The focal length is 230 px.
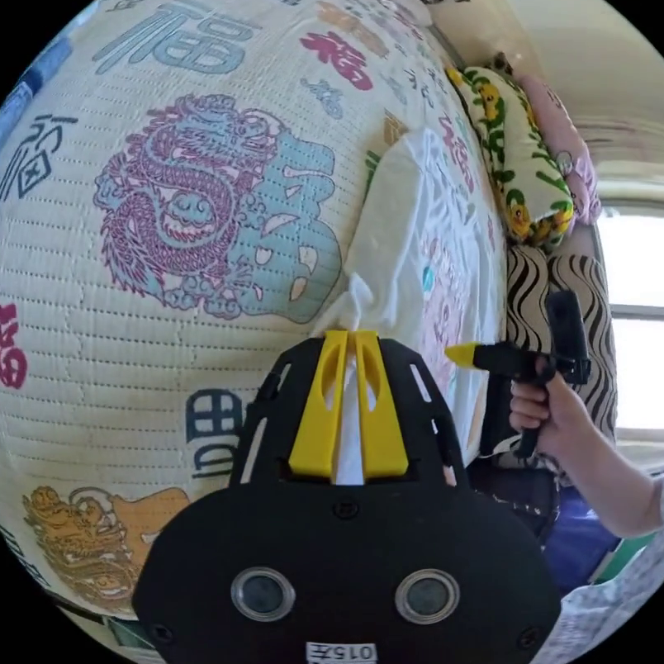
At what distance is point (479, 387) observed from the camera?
1.727 feet

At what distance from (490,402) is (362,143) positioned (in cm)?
78.9

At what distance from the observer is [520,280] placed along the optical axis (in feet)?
2.688

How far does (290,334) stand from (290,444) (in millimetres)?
111

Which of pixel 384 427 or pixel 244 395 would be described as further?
pixel 244 395

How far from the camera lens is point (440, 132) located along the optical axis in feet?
1.158

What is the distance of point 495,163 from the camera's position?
2.231ft

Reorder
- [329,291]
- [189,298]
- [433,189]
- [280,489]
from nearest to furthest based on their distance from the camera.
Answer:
[280,489]
[189,298]
[329,291]
[433,189]

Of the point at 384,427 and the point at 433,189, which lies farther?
the point at 433,189

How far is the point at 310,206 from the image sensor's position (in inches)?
6.94

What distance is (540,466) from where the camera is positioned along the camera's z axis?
670mm

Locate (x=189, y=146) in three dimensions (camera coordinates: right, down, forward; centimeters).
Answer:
(-10.0, -12.3, 10.9)

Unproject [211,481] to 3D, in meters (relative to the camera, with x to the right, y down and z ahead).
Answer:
(-0.090, 0.108, 0.137)

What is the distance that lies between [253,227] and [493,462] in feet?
3.944

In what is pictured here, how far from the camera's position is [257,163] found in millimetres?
143

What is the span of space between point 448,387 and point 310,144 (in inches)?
15.42

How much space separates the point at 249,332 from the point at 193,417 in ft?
0.225

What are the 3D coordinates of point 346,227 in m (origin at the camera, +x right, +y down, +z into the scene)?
(0.012, -0.097, 0.202)

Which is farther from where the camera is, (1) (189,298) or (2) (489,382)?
(2) (489,382)

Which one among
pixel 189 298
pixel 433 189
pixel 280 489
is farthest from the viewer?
pixel 433 189

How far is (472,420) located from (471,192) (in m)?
0.607

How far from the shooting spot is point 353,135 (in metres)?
0.201

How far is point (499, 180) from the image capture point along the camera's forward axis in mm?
711
